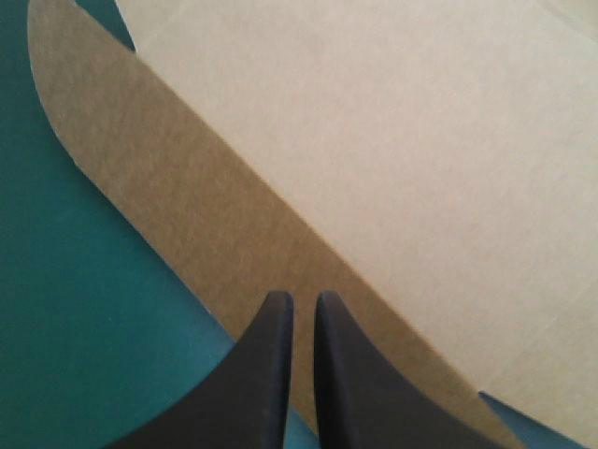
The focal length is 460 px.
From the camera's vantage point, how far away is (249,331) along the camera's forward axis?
0.095 meters

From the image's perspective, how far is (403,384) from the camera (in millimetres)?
78

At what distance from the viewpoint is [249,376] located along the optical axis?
0.079m

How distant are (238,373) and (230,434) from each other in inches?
0.73

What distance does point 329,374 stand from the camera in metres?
0.086

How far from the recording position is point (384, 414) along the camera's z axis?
6.8 cm

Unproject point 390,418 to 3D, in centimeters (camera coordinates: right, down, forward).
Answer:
(1.3, 3.1, 6.7)

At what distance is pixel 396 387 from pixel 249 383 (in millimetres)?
24

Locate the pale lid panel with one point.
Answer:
(392, 141)

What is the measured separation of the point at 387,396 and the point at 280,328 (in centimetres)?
3.0

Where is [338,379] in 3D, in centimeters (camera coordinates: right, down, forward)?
(0.7, 3.0, 7.9)

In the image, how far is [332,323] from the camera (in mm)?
99

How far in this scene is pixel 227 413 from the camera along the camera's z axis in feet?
0.221

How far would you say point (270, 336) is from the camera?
93 millimetres
